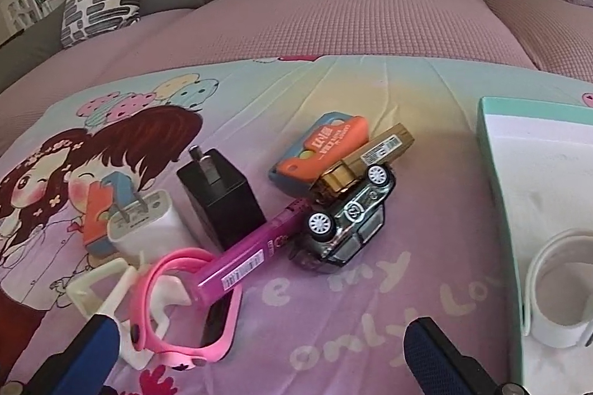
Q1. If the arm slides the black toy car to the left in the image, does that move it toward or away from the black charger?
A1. toward

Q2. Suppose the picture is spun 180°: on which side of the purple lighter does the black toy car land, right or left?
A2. left

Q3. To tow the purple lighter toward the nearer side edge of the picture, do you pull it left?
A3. yes

